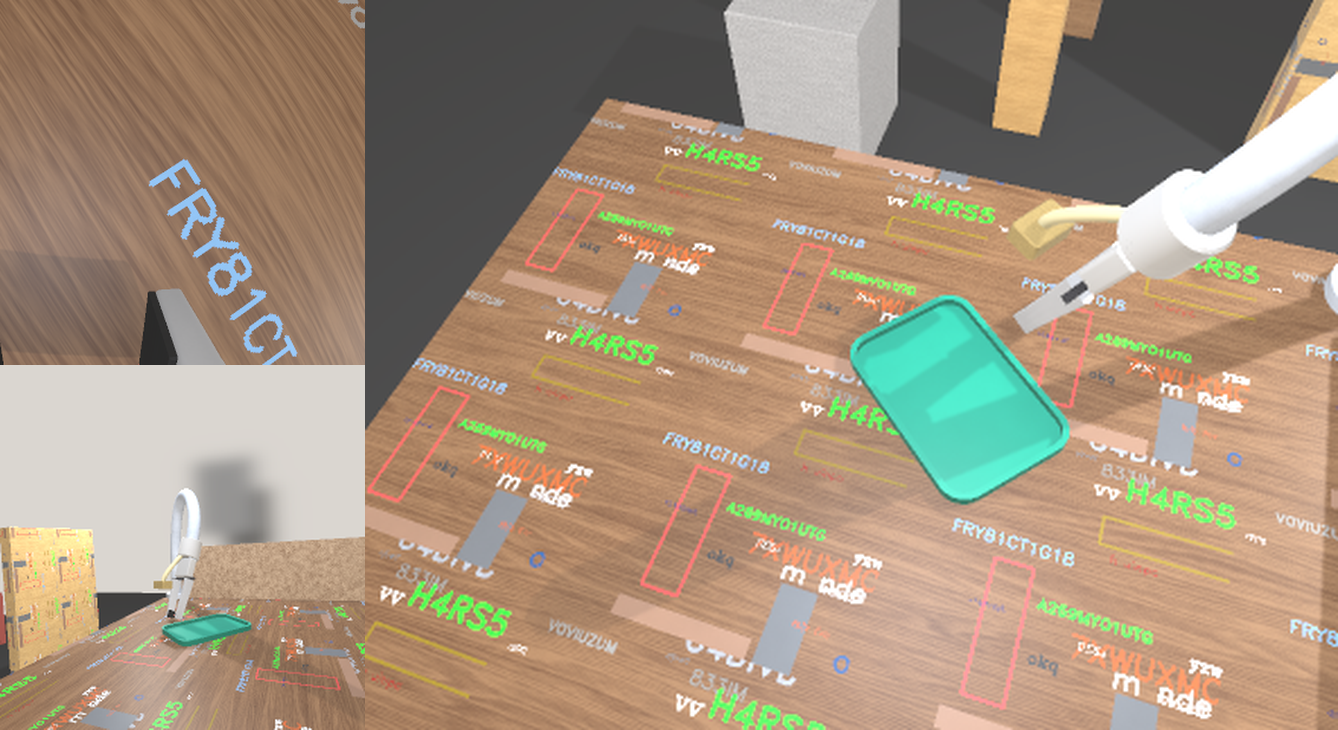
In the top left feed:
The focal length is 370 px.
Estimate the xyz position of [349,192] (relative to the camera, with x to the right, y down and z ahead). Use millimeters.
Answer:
(53, 3, 111)

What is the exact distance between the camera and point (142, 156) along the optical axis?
0.323ft

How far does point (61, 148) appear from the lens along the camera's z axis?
0.094m

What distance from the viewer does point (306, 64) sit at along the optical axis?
0.113 m

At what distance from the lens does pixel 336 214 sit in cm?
10.9

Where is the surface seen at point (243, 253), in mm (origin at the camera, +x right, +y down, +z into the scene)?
(17, 19, 102)

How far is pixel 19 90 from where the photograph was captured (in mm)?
94

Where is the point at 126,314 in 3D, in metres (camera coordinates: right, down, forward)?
(-0.013, 0.035, 0.093)

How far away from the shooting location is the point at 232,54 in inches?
4.25

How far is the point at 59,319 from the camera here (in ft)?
0.293

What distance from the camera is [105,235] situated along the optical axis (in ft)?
0.309

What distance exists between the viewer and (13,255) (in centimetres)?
8.9
